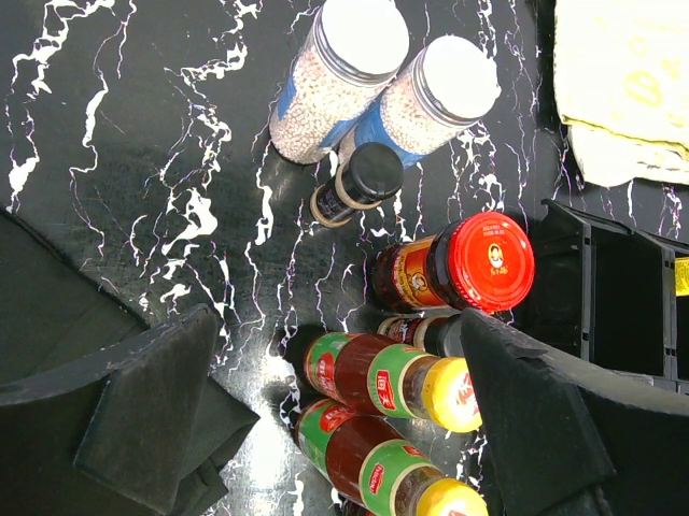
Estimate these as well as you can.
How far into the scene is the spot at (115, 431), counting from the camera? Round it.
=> 8 cm
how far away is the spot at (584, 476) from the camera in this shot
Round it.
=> 8 cm
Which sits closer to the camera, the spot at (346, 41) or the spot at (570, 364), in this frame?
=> the spot at (570, 364)
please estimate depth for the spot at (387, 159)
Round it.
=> 29 cm
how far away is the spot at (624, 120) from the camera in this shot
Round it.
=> 52 cm
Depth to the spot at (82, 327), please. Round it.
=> 27 cm
